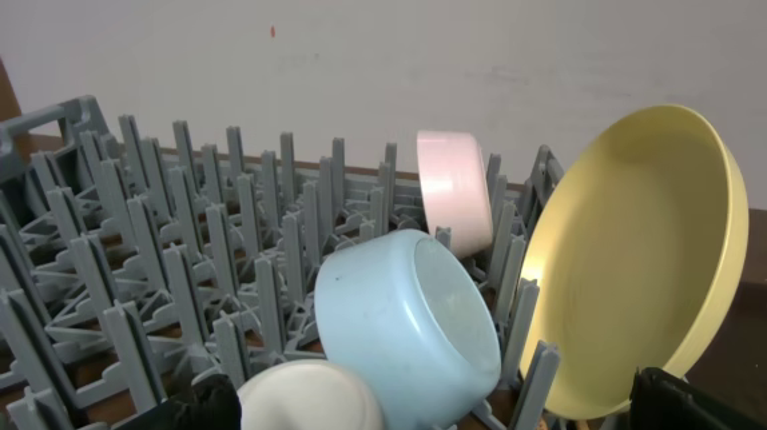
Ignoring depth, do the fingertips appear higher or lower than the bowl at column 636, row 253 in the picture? lower
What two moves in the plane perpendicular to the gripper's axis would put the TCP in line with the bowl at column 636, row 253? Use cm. right 12.1; down 4.6
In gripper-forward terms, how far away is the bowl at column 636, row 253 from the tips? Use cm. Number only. 15.5
